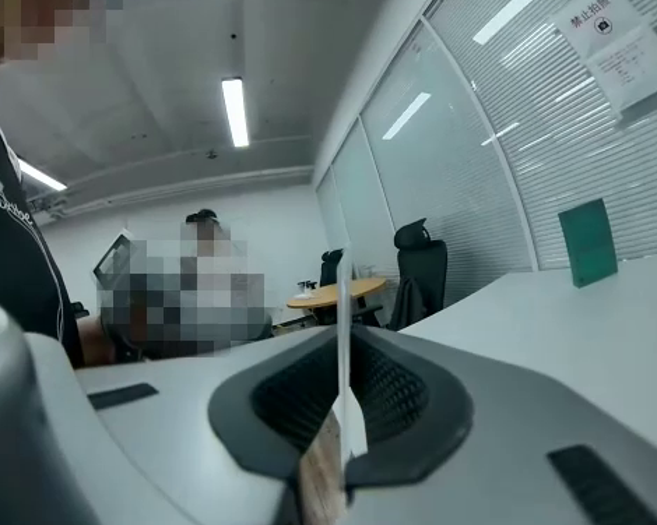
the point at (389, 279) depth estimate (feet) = 7.0
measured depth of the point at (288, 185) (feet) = 13.3
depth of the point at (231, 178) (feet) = 11.1
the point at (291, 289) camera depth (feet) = 13.4
